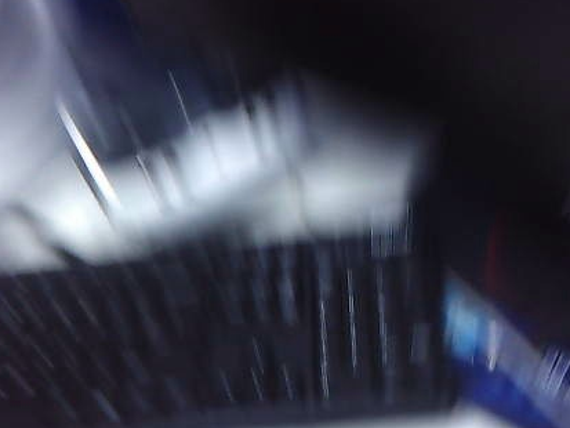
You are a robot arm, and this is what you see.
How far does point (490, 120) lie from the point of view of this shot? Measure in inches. 11.9 inches
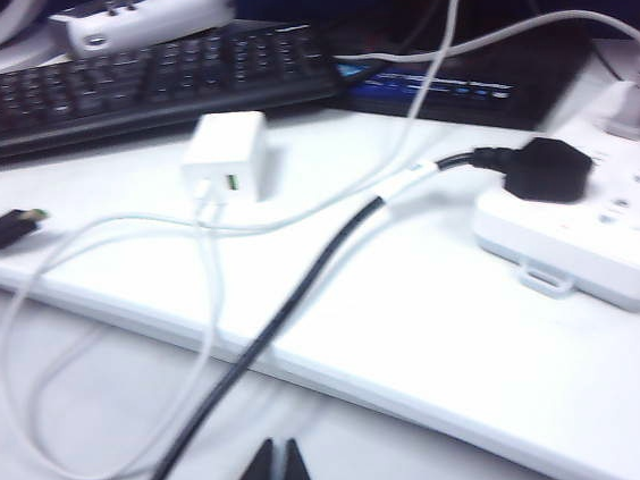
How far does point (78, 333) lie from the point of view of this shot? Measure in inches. 12.6 inches
